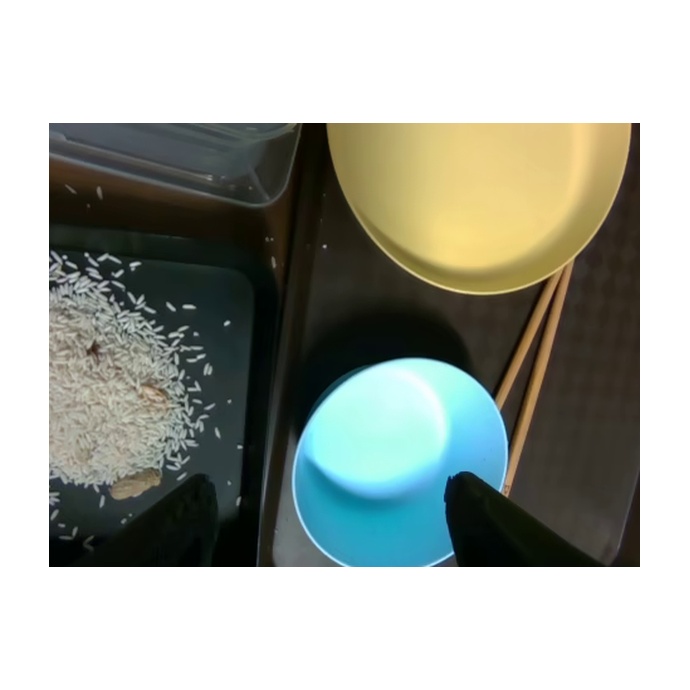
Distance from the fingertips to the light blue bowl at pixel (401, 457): 7.0 inches.
